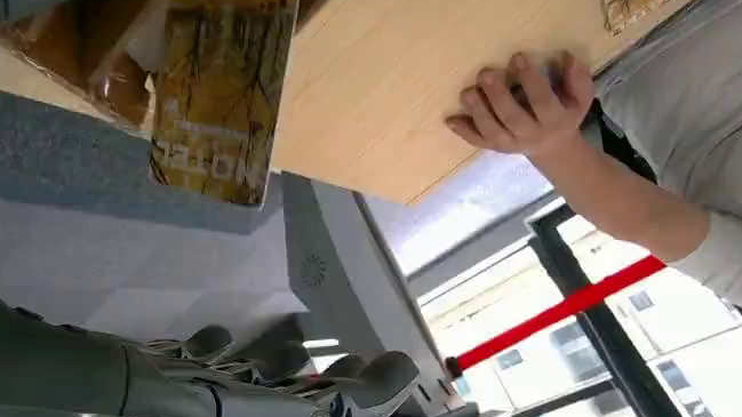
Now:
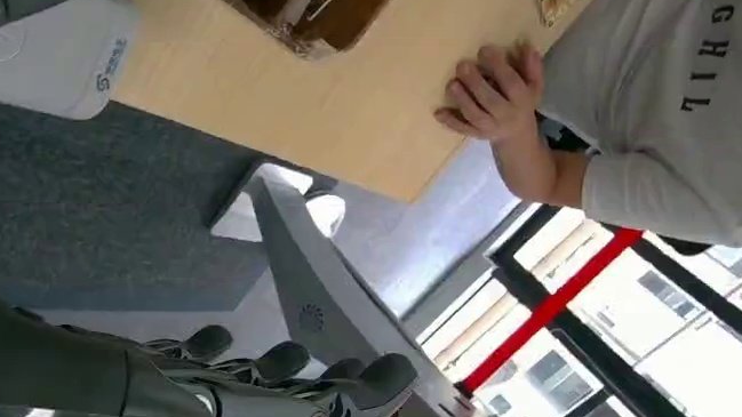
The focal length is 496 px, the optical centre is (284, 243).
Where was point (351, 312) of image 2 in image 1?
[353, 272]
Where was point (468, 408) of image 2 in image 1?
[448, 393]
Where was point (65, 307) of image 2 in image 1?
[78, 209]
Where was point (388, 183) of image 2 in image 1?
[381, 184]
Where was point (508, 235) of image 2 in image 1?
[556, 205]
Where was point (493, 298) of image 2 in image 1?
[519, 267]
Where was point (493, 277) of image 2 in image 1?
[528, 245]
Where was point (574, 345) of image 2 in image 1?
[592, 330]
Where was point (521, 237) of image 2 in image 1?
[569, 210]
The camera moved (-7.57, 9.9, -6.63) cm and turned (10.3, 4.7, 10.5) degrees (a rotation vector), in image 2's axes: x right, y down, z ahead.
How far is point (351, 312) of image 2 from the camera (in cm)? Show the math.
Match in image 1: (353, 272)
Lens distortion: small
Corrected for the turn = (353, 272) rotated by (-10.3, -4.7, -10.5) degrees = (326, 353)
Shift in y = 353 - 312 = 41 px
Pixels from centre = 353 - 243 = 110 px
Depth = (focal length * move down - pixels from centre * move ahead) / shift = (496 * 9.9 - 110 * (-6.63)) / 41 = (4910.4 - (-729.3)) / 41 = 5639.7 / 41 = 137.6 cm
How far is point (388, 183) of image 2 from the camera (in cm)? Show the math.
Match in image 1: (381, 184)
Lens distortion: small
Corrected for the turn = (381, 184) rotated by (-10.3, -4.7, -10.5) degrees = (335, 261)
Shift in y = 261 - 183 = 78 px
Pixels from centre = 261 - 243 = 18 px
Depth = (focal length * move down - pixels from centre * move ahead) / shift = (496 * 9.9 - 18 * (-6.63)) / 78 = (4910.4 - (-119.34)) / 78 = 5029.74 / 78 = 64.5 cm
